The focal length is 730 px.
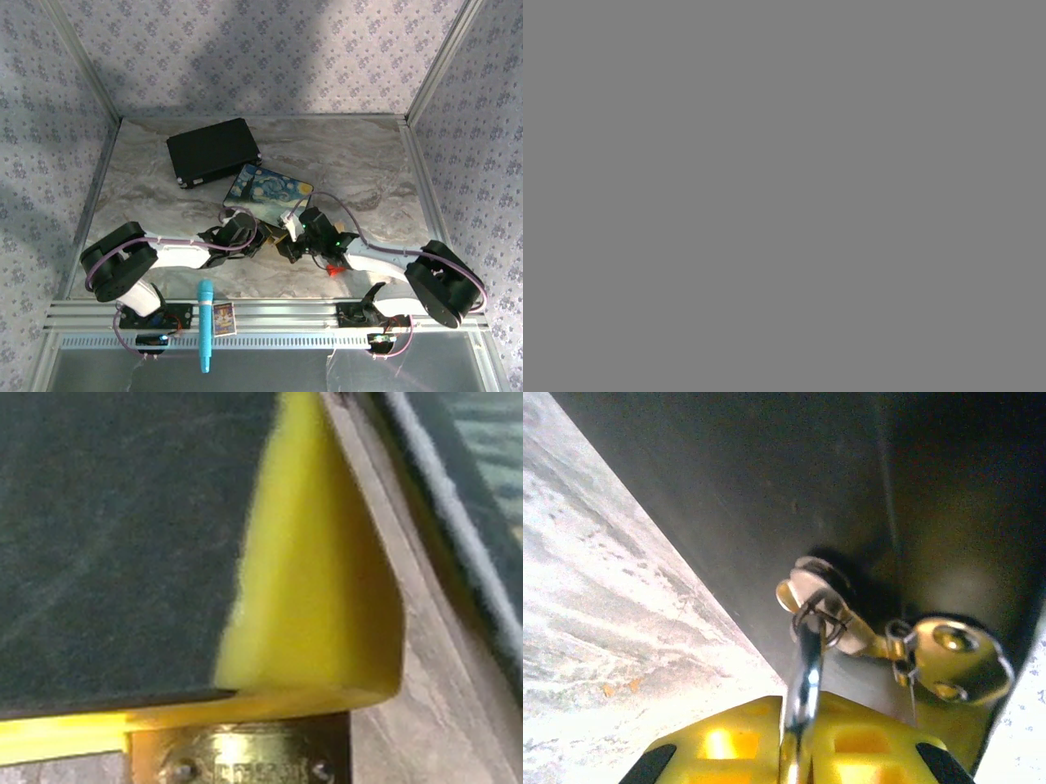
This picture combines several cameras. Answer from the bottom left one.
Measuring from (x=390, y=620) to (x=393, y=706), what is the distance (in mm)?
66

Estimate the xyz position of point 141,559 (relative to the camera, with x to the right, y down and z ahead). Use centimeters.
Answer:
(-1.0, -0.2, 6.4)

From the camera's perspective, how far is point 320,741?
8.0 cm

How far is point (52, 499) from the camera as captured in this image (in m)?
0.062

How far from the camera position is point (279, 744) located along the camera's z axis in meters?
0.078

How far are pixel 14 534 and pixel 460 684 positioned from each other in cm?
10.2

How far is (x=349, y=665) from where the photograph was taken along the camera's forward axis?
0.073 metres

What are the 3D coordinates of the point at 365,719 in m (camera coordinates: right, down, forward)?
(0.021, 0.026, 0.144)

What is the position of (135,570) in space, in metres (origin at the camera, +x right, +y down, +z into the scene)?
(-0.011, -0.001, 0.063)

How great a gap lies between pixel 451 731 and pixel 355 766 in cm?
1.9

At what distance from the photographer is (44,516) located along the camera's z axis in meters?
0.062

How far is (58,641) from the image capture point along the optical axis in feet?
0.198

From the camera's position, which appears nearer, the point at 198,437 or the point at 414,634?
the point at 198,437

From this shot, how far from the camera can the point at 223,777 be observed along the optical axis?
0.251 feet

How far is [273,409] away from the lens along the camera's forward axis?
2.81 inches

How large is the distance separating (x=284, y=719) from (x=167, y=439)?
0.105ft

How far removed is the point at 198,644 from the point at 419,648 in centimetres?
9.1

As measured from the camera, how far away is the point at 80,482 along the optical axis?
0.063 meters

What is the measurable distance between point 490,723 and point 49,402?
103mm

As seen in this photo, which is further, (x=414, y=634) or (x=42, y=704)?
(x=414, y=634)
